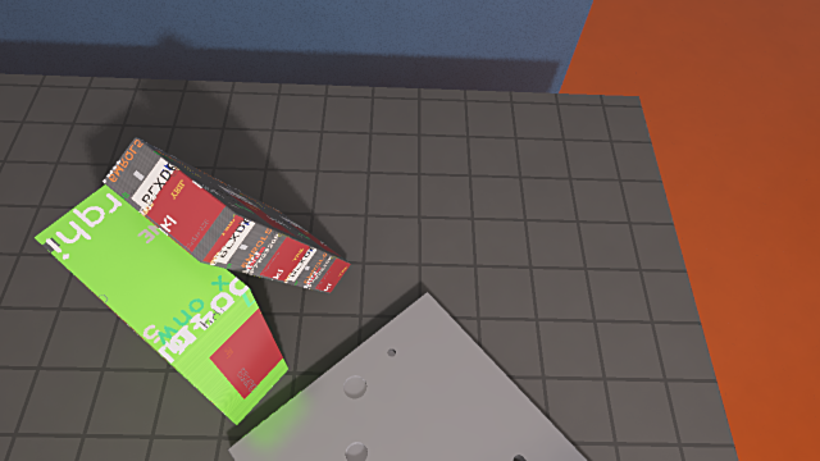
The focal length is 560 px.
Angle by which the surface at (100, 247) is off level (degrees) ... 0 deg
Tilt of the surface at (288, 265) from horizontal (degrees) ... 90 deg
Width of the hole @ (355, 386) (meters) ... 0.014 metres
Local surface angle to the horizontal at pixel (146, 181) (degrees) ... 24 deg
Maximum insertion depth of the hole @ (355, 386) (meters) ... 0.003 metres
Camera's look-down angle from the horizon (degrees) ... 59 deg
